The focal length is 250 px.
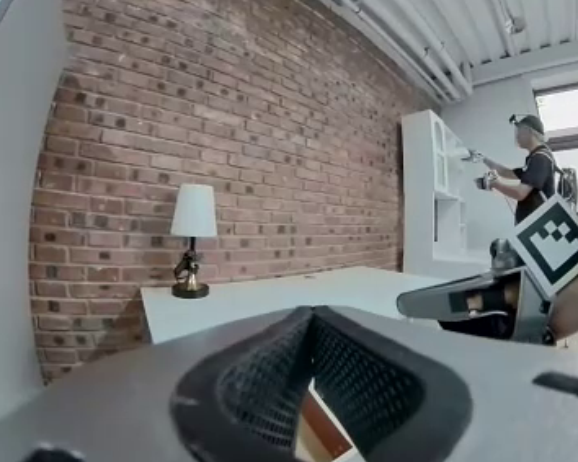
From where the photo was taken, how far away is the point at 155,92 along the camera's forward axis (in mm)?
822

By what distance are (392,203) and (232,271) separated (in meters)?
1.42

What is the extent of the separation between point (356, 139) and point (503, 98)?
245.7 centimetres

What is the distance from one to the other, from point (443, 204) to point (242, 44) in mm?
2383

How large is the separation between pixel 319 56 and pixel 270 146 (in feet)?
2.54

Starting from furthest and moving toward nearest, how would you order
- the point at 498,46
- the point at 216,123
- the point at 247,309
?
the point at 498,46 → the point at 216,123 → the point at 247,309

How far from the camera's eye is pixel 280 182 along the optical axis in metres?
1.22

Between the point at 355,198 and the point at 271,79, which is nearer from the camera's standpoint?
the point at 271,79

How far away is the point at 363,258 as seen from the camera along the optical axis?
65.96 inches

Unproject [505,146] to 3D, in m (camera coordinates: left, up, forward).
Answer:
(-2.601, 0.930, 2.192)

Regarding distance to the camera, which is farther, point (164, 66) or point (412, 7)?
point (412, 7)

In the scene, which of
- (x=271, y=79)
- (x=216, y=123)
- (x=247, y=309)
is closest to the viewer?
(x=247, y=309)

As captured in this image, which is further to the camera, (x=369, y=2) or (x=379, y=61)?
(x=379, y=61)

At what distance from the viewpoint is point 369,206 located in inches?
66.99

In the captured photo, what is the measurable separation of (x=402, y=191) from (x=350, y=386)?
2.18 meters

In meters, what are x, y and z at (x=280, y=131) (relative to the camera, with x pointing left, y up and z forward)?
(0.052, 0.511, 1.195)

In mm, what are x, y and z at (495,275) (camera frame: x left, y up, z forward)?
(-188, -48, 185)

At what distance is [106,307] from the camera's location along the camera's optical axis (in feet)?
2.63

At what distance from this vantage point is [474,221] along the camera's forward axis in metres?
2.55

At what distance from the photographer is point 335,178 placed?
4.809 ft

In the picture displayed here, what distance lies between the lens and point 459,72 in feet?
6.18

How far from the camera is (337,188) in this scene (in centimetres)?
148.2

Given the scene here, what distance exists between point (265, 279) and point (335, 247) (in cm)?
51.7
